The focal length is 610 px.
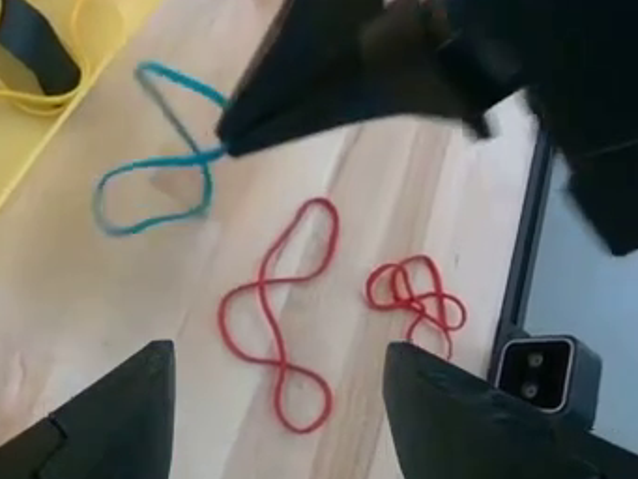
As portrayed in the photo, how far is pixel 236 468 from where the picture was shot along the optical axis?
0.927ft

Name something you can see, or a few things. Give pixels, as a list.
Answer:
- blue rubber band [158,173]

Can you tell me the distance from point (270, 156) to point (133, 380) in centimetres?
26.2

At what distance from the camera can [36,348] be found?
24.5 cm

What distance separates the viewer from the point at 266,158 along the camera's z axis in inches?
13.16

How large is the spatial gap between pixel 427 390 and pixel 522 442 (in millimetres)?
19

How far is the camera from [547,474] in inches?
2.56

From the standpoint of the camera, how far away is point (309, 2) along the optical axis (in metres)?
0.170

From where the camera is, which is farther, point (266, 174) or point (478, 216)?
point (478, 216)

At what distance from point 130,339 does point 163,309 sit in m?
0.022

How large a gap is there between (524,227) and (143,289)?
0.275 m

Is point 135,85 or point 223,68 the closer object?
point 135,85

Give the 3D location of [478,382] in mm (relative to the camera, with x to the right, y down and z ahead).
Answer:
(23, 21, 91)

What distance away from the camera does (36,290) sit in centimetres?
25.0

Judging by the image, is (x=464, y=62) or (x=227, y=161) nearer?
(x=464, y=62)

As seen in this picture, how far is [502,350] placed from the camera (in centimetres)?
38.8

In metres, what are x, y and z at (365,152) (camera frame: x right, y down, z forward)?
(0.026, -0.052, 0.376)

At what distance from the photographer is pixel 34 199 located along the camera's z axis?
0.850ft
